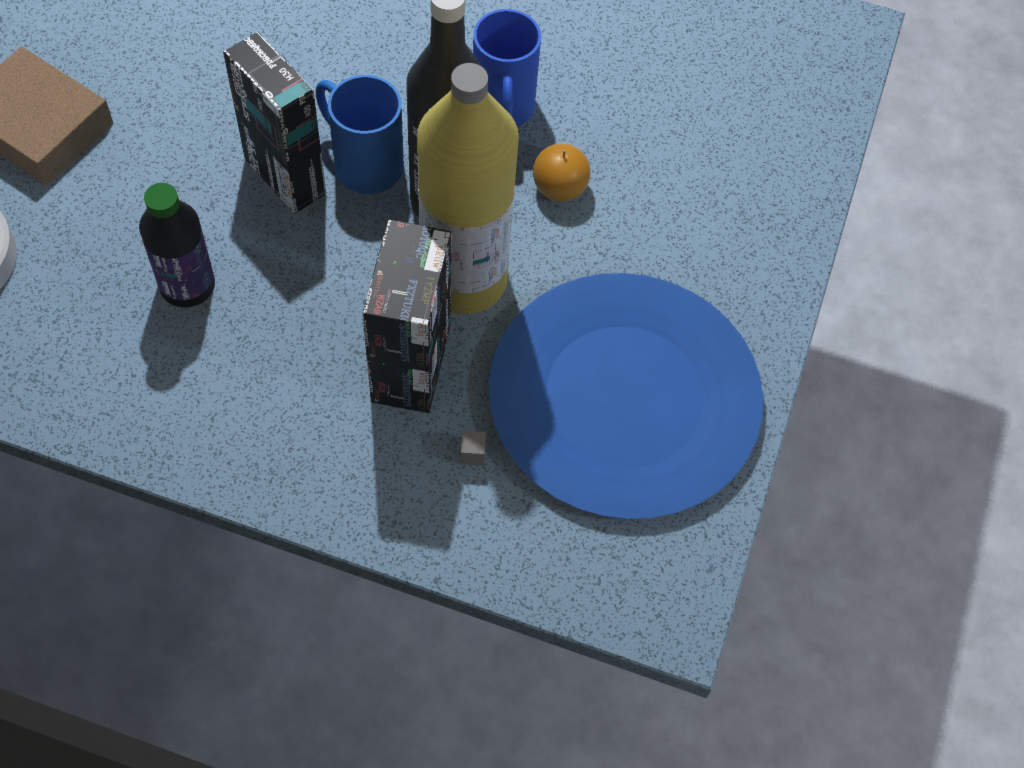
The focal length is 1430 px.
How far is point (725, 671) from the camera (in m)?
1.907
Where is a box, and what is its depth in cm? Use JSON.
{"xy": [276, 121], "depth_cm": 134.8}
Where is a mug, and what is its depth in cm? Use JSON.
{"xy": [510, 74], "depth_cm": 145.3}
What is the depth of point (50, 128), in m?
1.463
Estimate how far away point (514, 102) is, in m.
1.501
